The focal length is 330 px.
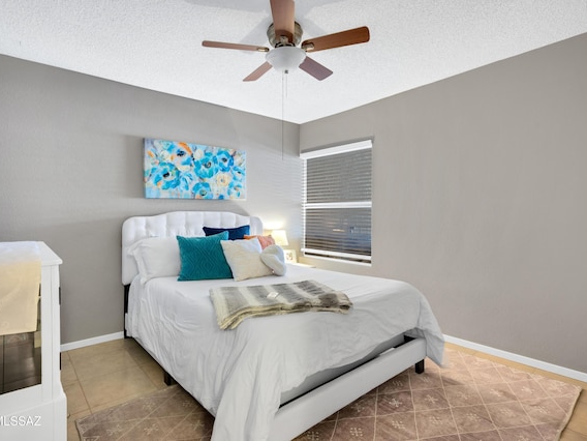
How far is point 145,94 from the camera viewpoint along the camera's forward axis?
129 inches

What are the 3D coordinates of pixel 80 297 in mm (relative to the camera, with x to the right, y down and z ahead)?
(-1951, 703, 2954)

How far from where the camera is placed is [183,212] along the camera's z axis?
347cm

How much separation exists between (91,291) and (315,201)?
9.58 ft

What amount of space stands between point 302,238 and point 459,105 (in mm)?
2599

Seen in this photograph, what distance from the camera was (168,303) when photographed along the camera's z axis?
2216 mm

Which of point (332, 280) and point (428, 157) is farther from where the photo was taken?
point (428, 157)

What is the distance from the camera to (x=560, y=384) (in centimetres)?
244

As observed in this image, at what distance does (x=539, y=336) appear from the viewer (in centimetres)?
271

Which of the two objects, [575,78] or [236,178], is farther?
[236,178]

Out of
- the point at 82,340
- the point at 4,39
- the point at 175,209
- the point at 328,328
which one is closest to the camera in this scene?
the point at 328,328

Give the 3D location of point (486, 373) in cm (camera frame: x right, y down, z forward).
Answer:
(149, 118, 260)

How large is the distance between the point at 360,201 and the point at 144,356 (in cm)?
284

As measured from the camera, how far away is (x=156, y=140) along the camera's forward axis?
3.31m

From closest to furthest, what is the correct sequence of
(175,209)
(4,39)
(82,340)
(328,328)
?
(328,328), (4,39), (82,340), (175,209)

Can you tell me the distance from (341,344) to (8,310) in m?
1.53

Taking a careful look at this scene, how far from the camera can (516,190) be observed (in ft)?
9.25

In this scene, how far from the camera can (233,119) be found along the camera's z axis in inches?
157

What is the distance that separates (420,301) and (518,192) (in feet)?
4.26

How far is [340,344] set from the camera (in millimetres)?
1841

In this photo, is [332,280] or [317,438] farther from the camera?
[332,280]

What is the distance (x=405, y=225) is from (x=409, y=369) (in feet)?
4.89

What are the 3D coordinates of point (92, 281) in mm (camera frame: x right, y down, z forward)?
(-1877, 564, 3021)
